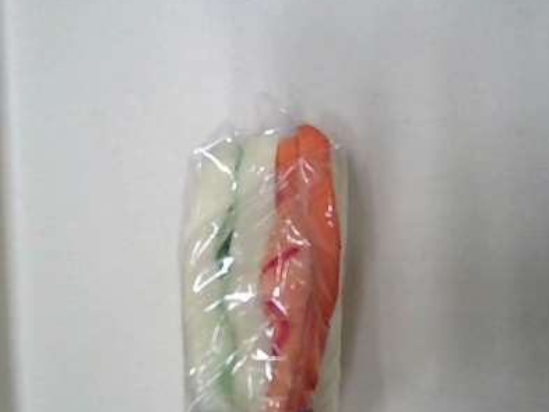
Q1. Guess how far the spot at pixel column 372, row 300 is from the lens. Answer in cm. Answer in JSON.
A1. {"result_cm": 22.3}

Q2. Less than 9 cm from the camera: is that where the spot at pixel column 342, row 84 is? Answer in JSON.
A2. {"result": false}

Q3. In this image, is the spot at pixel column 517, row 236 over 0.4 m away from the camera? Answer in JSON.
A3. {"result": false}

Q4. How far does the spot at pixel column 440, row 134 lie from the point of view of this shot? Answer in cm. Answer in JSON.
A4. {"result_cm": 20.8}

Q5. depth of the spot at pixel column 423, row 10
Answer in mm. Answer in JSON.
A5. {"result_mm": 202}

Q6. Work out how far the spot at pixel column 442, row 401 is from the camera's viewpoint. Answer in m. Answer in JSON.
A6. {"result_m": 0.224}

